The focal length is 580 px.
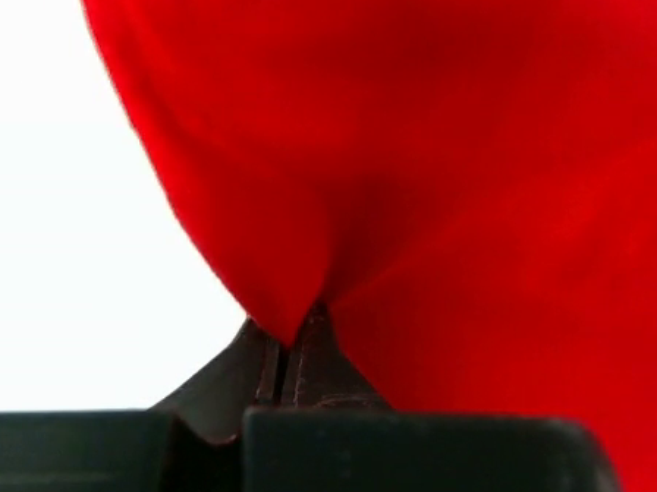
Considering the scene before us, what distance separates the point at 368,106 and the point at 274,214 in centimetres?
3.3

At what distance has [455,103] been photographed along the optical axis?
13.6 centimetres

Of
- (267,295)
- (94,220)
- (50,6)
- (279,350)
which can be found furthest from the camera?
(94,220)

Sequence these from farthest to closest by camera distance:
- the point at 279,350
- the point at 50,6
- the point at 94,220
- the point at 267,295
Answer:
the point at 94,220, the point at 50,6, the point at 267,295, the point at 279,350

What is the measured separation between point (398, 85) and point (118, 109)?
0.297 feet

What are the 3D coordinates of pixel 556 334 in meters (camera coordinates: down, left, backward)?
(0.023, -0.059, -0.150)

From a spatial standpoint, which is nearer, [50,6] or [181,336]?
[50,6]

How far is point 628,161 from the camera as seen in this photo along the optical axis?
0.142 m

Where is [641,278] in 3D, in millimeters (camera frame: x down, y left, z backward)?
(9, -81, -149)

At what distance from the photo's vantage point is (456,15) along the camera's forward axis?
0.130m

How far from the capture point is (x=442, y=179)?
14.1 cm

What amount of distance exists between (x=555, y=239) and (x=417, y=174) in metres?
0.039

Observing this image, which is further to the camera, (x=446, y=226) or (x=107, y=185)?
(x=107, y=185)

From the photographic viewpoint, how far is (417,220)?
14.3 cm

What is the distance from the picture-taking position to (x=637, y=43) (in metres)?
0.134

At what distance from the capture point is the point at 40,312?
0.215m

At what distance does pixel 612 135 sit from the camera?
14.1 centimetres

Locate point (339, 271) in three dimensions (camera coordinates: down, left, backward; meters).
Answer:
(0.006, -0.003, -0.141)

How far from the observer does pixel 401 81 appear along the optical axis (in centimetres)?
13.4

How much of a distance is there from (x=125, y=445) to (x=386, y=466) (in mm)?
16

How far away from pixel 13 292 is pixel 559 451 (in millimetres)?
224

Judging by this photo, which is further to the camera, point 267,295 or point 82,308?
point 82,308
